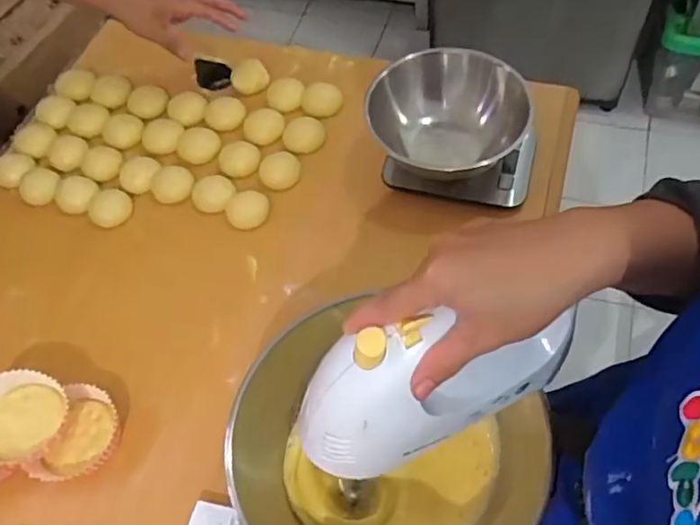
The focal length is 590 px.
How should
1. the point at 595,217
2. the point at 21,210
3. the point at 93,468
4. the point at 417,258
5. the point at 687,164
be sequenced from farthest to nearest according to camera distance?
1. the point at 687,164
2. the point at 21,210
3. the point at 417,258
4. the point at 93,468
5. the point at 595,217

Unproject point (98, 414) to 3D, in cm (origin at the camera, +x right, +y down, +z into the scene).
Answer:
(-25.3, 15.5, 60.2)

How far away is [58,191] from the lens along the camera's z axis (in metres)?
0.768

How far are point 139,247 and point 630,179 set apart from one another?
1.558 metres

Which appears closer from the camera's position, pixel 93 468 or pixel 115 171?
pixel 93 468

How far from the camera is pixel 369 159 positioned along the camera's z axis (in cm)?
73.0

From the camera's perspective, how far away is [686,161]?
5.705 feet

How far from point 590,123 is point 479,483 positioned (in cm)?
149.3

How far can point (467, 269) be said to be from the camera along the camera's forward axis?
31.2 cm

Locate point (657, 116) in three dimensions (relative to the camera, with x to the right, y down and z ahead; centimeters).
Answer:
(90.3, -42.6, 170.2)

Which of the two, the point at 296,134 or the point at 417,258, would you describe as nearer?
the point at 417,258

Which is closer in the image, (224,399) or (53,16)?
(224,399)

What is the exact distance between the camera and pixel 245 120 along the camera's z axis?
80.4 centimetres

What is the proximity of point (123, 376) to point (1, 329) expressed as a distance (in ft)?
0.560

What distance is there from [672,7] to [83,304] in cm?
157.7

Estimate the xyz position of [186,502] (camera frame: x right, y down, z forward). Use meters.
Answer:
(-0.156, 0.231, 0.561)

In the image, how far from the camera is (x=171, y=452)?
1.933 ft

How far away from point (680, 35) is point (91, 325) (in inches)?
59.66

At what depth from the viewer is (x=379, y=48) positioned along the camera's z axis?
6.758 feet

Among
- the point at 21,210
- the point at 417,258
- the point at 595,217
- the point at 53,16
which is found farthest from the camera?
the point at 53,16

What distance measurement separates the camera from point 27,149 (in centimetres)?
82.3

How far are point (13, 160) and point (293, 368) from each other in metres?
0.517

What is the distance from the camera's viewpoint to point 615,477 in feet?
1.030
